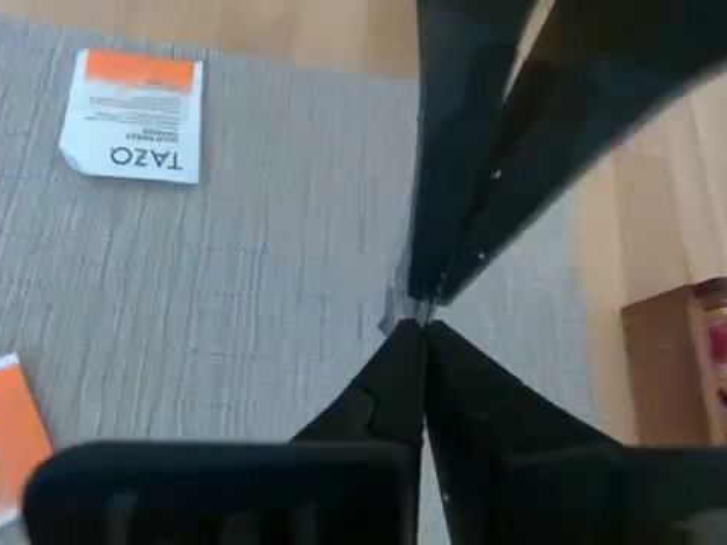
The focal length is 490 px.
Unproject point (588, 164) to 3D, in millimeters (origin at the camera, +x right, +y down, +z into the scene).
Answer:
(38, -18, 83)

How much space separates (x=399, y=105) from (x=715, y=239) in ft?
0.771

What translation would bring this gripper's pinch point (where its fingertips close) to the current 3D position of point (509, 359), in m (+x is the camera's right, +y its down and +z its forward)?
(0.067, 0.028, 0.156)

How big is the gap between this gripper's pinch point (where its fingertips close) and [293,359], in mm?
137

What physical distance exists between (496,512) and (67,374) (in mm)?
207

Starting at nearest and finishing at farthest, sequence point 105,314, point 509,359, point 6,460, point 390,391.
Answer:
point 390,391, point 6,460, point 105,314, point 509,359

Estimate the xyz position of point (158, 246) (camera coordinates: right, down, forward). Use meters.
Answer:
(-0.099, -0.013, 0.239)

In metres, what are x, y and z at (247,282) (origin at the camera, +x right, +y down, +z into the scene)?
(-0.057, 0.005, 0.244)

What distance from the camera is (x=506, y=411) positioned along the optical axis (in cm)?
6.8

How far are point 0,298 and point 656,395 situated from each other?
0.333m

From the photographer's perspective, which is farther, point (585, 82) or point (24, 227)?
point (24, 227)

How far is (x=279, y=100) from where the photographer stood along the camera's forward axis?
284 millimetres

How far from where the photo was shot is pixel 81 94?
24.6cm

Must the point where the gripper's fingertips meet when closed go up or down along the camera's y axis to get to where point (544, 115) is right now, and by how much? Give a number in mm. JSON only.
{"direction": "up", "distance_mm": 44}

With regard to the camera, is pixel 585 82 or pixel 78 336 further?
pixel 78 336

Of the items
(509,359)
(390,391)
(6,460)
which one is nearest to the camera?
(390,391)

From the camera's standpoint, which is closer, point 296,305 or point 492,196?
point 492,196

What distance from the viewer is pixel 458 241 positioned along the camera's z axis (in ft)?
0.309

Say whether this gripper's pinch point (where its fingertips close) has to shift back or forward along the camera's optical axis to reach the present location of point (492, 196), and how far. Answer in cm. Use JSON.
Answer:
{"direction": "back", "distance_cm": 2.0}

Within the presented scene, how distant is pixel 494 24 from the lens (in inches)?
2.90

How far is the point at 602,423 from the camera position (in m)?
0.265

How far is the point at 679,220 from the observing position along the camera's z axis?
33.1 cm

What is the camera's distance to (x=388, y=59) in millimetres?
315

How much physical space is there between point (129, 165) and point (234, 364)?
0.358ft

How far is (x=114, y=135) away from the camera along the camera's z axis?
242 millimetres

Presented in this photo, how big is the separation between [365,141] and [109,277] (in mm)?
155

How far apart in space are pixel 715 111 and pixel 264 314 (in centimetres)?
38.0
